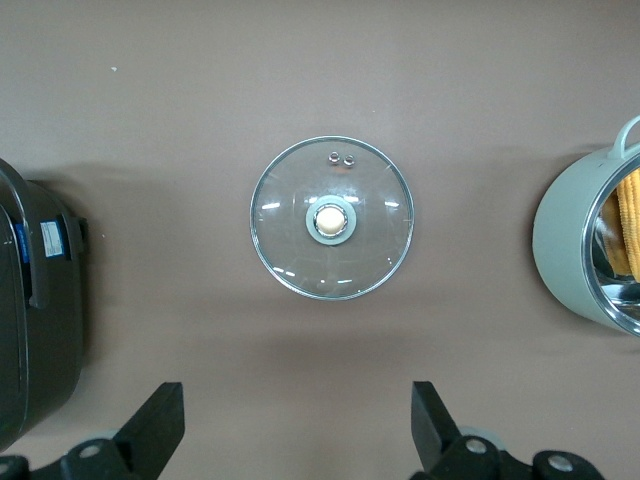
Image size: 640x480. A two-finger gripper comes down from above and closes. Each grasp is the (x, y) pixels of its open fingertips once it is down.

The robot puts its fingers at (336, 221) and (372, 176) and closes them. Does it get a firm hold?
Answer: No

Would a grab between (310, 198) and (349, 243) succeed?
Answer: Yes

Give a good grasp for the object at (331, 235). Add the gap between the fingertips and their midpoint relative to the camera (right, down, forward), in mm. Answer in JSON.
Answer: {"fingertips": [[300, 213], [361, 226]], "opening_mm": 90, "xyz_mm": [11, -35, 556]}

